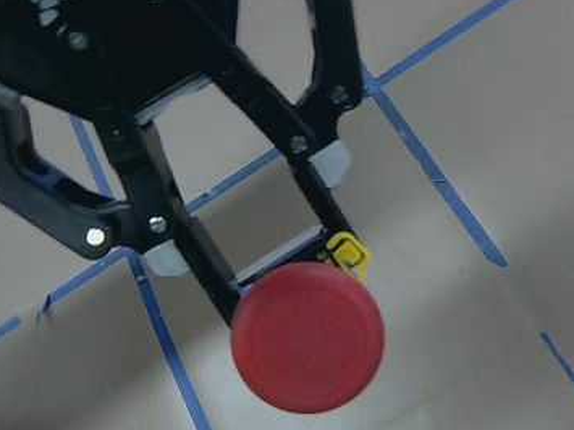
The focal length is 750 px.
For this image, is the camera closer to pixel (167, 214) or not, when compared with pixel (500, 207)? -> yes
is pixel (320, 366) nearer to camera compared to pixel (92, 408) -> yes
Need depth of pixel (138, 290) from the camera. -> ~59.9cm
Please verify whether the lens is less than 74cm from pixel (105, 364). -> yes
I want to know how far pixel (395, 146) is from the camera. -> ~56.7cm
